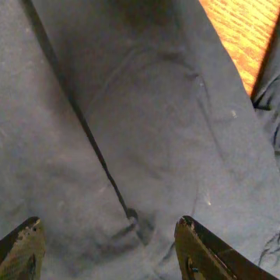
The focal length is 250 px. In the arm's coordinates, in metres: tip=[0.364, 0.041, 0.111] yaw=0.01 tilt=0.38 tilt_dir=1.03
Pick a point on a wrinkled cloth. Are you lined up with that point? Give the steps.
Wrinkled cloth: pixel (94, 117)
Where the gripper would land: (80, 162)
Error right in the picture: about 0.011 m
Error up in the picture: about 0.037 m
Picture right, in the arm's axes = (cos(yaw), sin(yaw)) = (cos(0.01), sin(0.01)) = (1.000, 0.010)
Picture up, in the arm's axes = (-sin(yaw), cos(yaw)) = (-0.010, 1.000)
Move = error right * picture right + error up * picture up = 0.011 * (1.000, 0.010) + 0.037 * (-0.010, 1.000) = (0.011, 0.037) m
Target = tip + move = (0.364, 0.041) + (0.011, 0.037) = (0.375, 0.078) m
Distance to move = sqrt(0.011^2 + 0.037^2) = 0.039 m
Lined up (within 0.02 m)? 0.039 >= 0.02, so no
